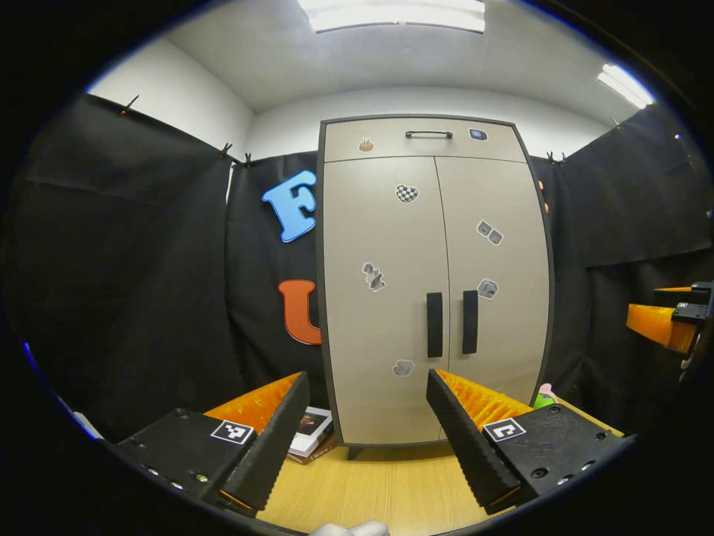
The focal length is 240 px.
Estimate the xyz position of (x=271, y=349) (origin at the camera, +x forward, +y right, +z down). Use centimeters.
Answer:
(91.9, -37.2, 39.2)

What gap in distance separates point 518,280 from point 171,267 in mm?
1046

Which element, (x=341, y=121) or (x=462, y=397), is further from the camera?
(x=341, y=121)

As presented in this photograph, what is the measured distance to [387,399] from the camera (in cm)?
42.3

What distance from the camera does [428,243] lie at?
17.31 inches

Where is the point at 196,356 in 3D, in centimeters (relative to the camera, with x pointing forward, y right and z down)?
(70.3, -62.3, 38.0)

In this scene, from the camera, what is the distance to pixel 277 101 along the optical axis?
1452 millimetres

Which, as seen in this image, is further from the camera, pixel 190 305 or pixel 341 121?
pixel 190 305

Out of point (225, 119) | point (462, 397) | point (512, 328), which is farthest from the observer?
point (225, 119)

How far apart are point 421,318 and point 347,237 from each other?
22.7 cm

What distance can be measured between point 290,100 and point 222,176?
1263 millimetres

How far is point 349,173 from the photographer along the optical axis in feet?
1.53

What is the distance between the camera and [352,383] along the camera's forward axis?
433 millimetres

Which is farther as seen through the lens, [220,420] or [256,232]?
[256,232]

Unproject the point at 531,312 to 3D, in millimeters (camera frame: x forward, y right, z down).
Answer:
(412, 381, 110)

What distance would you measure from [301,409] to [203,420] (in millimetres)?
70

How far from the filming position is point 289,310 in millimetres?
927

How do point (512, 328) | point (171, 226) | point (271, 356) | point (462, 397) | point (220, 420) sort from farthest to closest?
point (271, 356)
point (171, 226)
point (512, 328)
point (462, 397)
point (220, 420)

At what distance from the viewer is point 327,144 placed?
0.48 metres

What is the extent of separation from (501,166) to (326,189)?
16.26 inches

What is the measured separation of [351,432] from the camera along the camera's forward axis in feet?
1.40

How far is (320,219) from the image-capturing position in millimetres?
462

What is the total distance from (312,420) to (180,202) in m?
0.98
